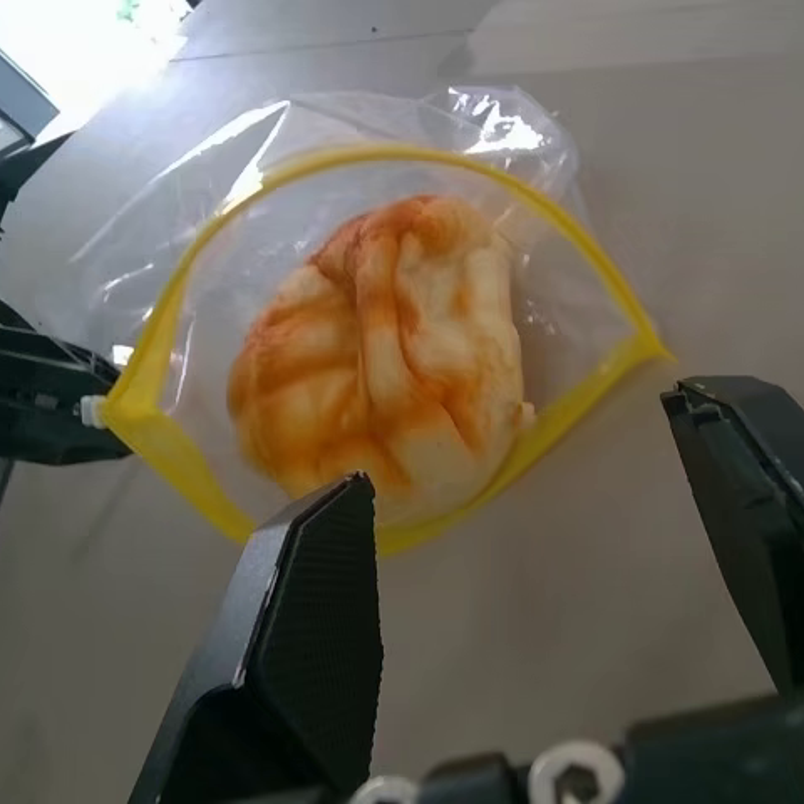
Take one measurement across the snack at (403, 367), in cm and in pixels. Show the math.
True size ≈ 7.5 cm
Endpoints: (285, 280), (511, 447)
Size in pixels = √((511 - 285)² + (447 - 280)²) = 281 px
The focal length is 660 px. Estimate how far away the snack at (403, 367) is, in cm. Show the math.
Distance = focal length × true size / size in pixels = 660 × 7.5 / 281 = 17.6 cm
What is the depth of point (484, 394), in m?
0.16
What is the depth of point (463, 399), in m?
0.16
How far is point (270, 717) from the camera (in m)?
0.06
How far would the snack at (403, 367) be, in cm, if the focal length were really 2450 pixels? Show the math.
Distance = focal length × true size / size in pixels = 2450 × 7.5 / 281 = 65.4 cm
